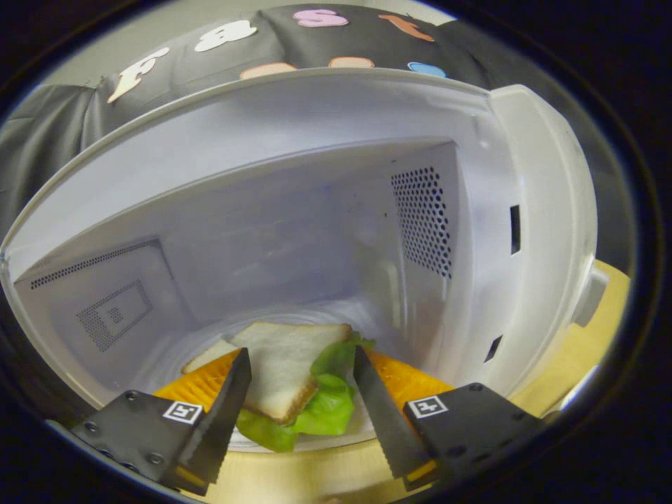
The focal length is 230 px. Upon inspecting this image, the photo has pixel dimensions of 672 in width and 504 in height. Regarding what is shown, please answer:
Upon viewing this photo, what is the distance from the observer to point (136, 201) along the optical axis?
48 mm

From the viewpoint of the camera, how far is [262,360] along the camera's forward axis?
0.143 m

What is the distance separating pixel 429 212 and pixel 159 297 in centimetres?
34.7

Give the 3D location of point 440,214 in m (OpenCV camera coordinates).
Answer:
(0.050, -0.020, 0.097)

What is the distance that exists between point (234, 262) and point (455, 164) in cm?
31.2

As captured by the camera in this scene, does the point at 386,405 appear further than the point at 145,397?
Yes

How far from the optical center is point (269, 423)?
86mm

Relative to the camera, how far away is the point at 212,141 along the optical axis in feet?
0.160

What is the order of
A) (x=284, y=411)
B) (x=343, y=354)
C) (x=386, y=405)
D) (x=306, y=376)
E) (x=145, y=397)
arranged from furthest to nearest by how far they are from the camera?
(x=343, y=354) > (x=306, y=376) > (x=284, y=411) > (x=386, y=405) > (x=145, y=397)

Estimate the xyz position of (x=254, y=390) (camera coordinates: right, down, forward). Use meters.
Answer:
(-0.048, 0.101, 0.112)

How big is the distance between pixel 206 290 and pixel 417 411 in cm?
34.6

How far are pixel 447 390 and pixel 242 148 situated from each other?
124 mm

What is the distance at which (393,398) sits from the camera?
73mm

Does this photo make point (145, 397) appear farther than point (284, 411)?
No

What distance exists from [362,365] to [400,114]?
14.2 cm

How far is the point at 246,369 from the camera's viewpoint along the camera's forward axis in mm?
115

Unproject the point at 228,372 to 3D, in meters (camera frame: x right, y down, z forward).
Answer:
(-0.054, 0.073, 0.093)

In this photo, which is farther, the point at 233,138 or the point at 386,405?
the point at 386,405

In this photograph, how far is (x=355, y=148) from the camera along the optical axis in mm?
64

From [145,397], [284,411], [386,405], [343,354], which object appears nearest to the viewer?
[145,397]

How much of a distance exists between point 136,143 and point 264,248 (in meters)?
0.277

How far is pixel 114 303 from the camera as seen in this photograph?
0.496 ft

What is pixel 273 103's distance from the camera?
0.049 metres
